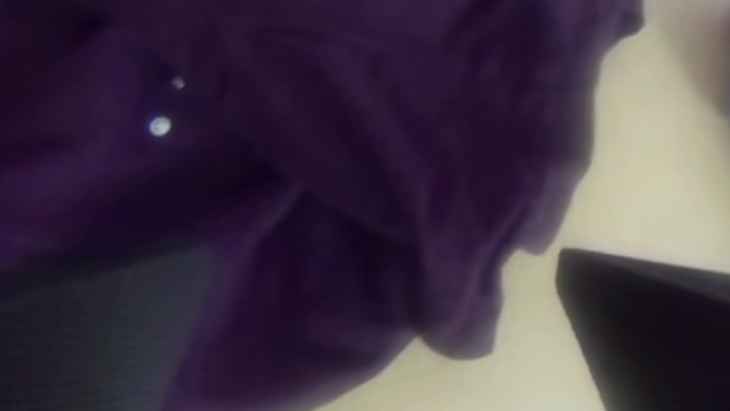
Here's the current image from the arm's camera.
Which is farther away in this picture, pixel (680, 83) or pixel (141, 153)? Reply in plain English. -> Of pixel (680, 83) and pixel (141, 153), the camera is farther from pixel (680, 83).
Depth order question: does pixel (663, 63) come after pixel (355, 147) going away from the camera? -> yep
Say the depth of pixel (292, 371). Reply in plain English. -> The scene depth at pixel (292, 371) is 223 mm.
Distance from pixel (141, 153) to pixel (292, 371)? Reply in plain English. -> The real-world distance between pixel (292, 371) and pixel (141, 153) is approximately 122 mm.
how far away is pixel (355, 147) from pixel (537, 326)
Reply in plain English. -> The 3D distance between pixel (537, 326) and pixel (355, 147) comes to 117 mm.
the depth at pixel (537, 326)? Reply in plain English. -> Relative to the camera, pixel (537, 326) sits at a depth of 245 mm.
